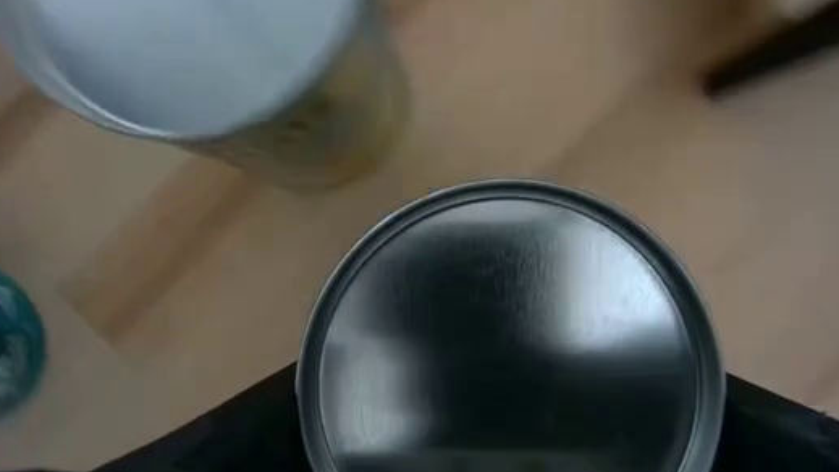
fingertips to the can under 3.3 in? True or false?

true

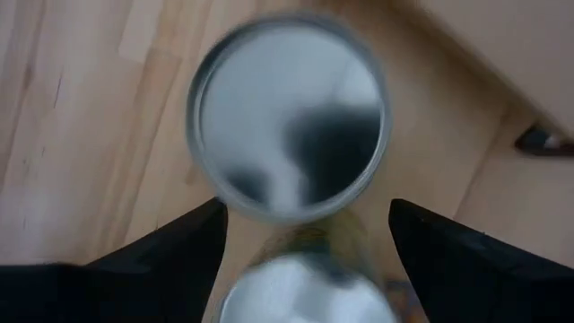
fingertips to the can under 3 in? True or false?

true

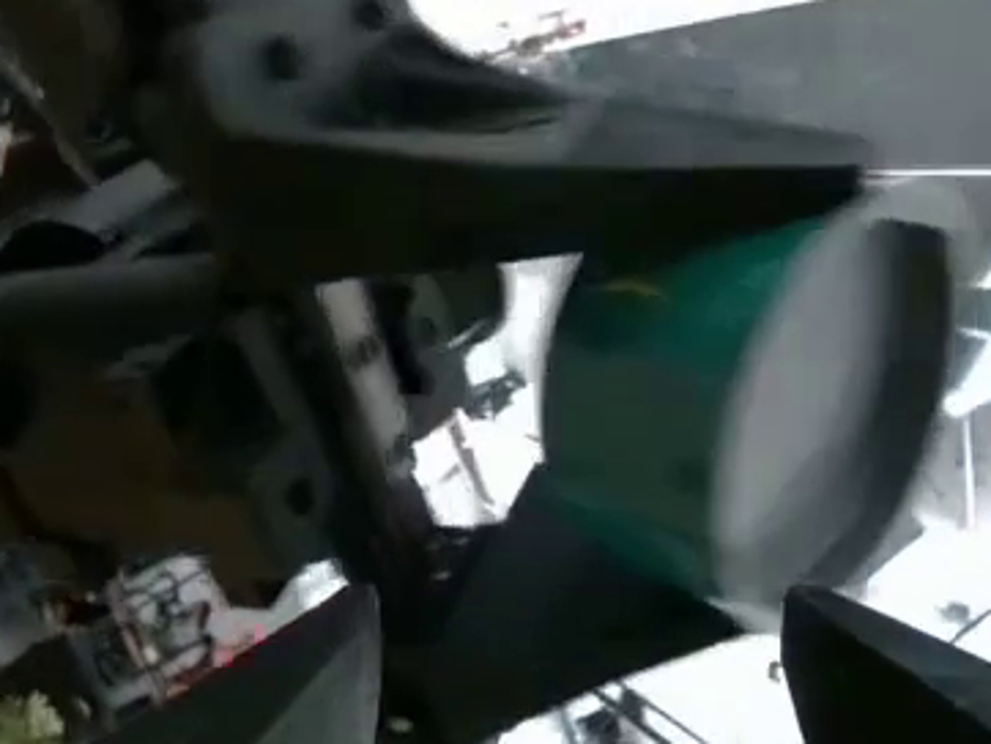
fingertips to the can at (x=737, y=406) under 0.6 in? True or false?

false

